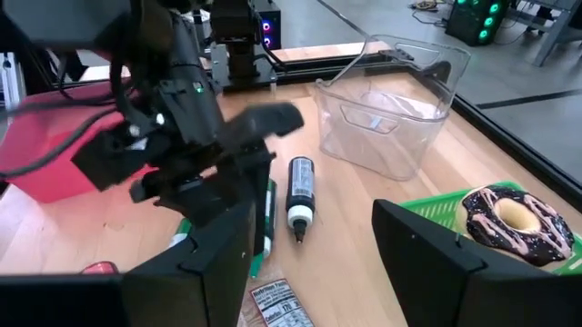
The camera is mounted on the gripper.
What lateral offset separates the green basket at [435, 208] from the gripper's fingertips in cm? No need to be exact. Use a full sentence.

Lining my fingers up with the green basket takes a sideways move of 14 cm right.

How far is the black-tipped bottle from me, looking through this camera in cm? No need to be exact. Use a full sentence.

The black-tipped bottle lies at roughly 33 cm from the camera.

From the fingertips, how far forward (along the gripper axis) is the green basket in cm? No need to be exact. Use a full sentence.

Projected onto the approach axis, the distance from the fingertips to the green basket comes to 18 cm.

